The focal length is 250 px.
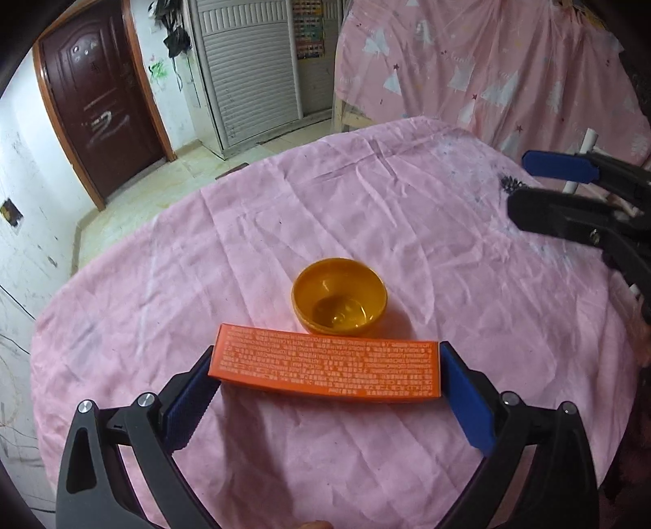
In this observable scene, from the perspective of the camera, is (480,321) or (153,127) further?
(153,127)

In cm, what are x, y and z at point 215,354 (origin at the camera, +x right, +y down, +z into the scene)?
(-4.5, 3.1, 9.0)

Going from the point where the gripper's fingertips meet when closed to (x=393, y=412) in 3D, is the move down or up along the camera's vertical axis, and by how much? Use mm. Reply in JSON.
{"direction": "down", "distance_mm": 25}

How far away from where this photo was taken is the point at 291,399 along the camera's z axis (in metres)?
0.102

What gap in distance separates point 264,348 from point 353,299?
0.174ft

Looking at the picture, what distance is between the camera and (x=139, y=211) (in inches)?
56.17

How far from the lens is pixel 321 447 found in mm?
89

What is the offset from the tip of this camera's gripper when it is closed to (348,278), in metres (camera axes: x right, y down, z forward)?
(0.011, -0.034, -0.007)

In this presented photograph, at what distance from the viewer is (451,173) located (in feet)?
0.641

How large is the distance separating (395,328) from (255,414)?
7.9 cm

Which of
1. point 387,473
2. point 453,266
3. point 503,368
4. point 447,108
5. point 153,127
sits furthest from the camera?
point 153,127

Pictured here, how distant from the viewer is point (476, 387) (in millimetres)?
70

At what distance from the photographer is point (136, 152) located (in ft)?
5.050

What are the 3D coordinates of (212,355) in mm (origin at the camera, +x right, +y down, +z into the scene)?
(-46, 31, 90)

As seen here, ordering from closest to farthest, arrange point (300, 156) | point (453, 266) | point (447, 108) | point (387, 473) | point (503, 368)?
point (387, 473), point (503, 368), point (453, 266), point (300, 156), point (447, 108)

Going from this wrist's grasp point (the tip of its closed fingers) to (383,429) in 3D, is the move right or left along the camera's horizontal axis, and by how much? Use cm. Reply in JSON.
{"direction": "right", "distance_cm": 2.5}

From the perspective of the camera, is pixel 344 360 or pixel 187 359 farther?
pixel 187 359

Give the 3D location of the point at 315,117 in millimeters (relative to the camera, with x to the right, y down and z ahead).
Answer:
(-108, -1453, 1941)

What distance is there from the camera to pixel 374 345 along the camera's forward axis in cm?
9.2

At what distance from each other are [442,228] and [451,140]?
16.1 cm

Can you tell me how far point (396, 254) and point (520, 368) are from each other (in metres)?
0.102

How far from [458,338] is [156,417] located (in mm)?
137

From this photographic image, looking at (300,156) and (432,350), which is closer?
(432,350)

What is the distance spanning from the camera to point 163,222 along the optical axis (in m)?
0.164

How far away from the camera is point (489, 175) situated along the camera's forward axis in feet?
0.653

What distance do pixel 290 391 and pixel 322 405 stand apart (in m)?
0.024

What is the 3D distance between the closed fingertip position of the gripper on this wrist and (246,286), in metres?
0.054
